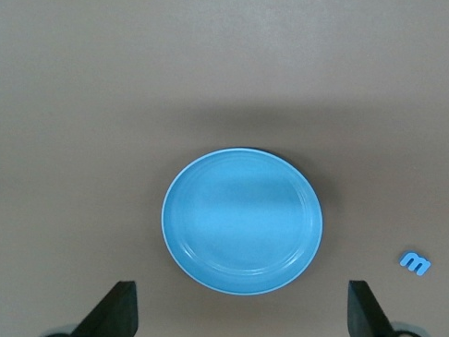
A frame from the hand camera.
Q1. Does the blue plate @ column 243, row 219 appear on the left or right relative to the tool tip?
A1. left

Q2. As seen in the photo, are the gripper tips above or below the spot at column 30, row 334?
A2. above

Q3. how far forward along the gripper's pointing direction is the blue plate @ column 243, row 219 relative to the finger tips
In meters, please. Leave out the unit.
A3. 0.290

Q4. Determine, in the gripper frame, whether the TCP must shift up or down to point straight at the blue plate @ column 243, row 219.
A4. down

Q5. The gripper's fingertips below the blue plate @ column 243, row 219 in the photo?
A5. yes

